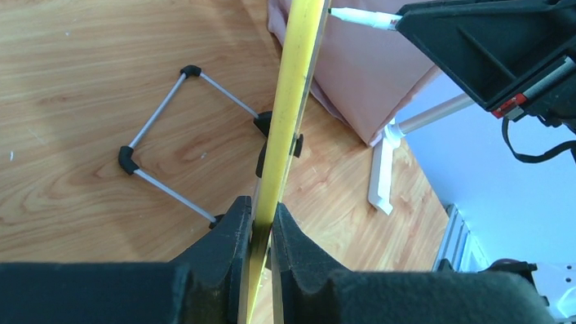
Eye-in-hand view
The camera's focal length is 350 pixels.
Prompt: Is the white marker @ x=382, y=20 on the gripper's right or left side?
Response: Right, judging by the image.

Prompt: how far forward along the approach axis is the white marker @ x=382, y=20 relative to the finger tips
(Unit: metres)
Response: 0.136 metres ahead.

